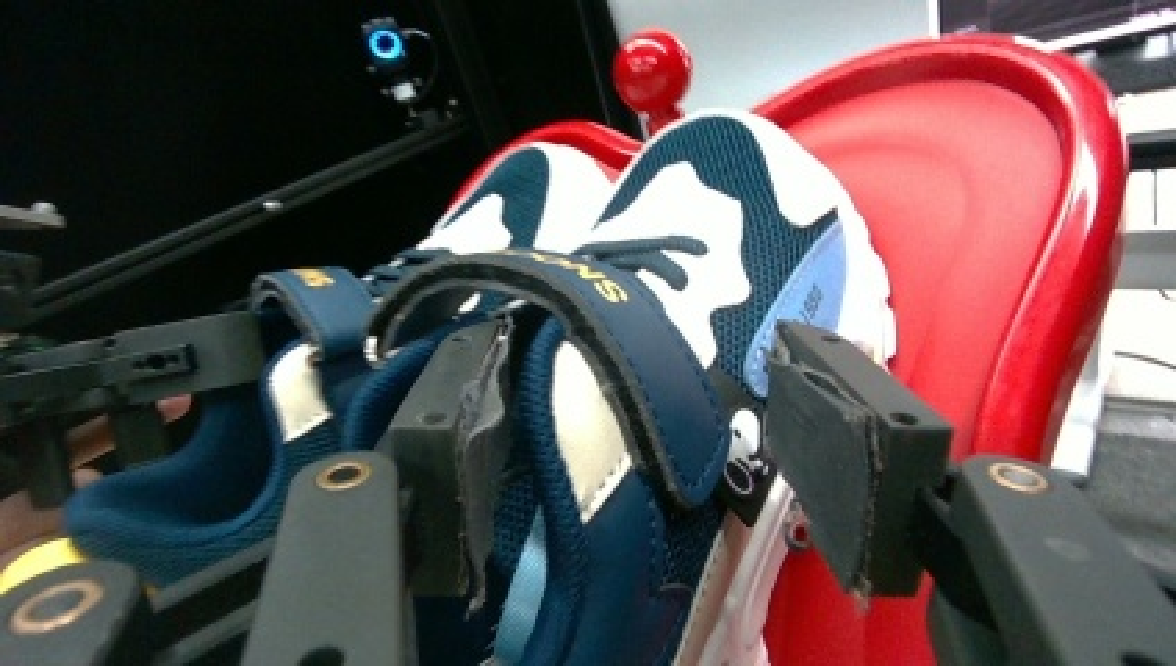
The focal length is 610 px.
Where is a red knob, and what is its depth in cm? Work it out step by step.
Location: (653, 67)
Edge pixels: (628, 42), (679, 105)
Span in the image = √((679 − 628)² + (105 − 42)²) = 81 px
Real span ≈ 3.1 cm
Distance from the camera = focal length × real span ÷ span in the image = 610 × 3.1 ÷ 81 = 23.3 cm
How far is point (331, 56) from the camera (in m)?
1.137
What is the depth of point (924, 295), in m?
0.168
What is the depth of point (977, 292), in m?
0.157
